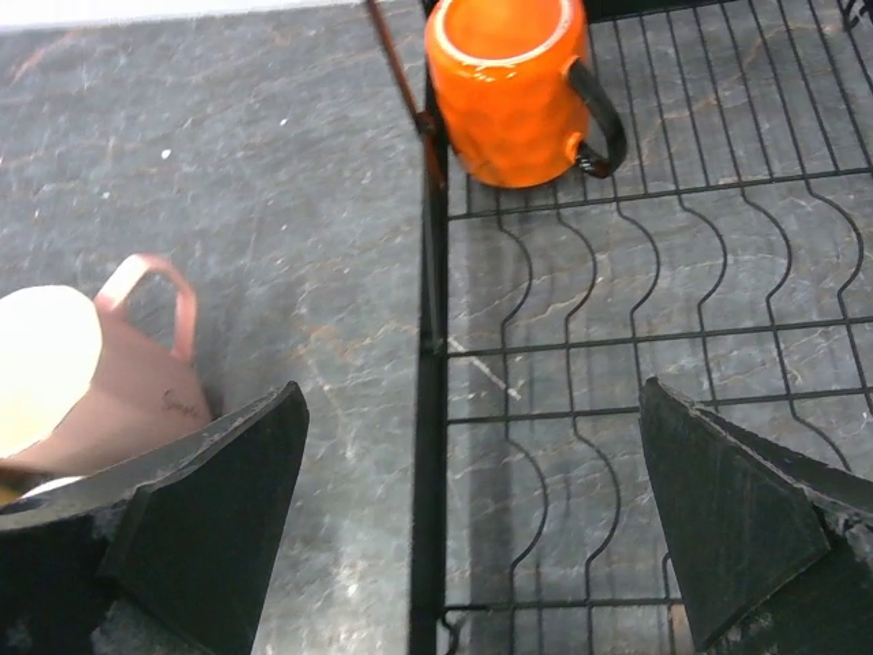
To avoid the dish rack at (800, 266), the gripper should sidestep left.
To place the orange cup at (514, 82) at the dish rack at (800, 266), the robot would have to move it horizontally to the right in the image.
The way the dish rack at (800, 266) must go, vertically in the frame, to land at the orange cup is up.
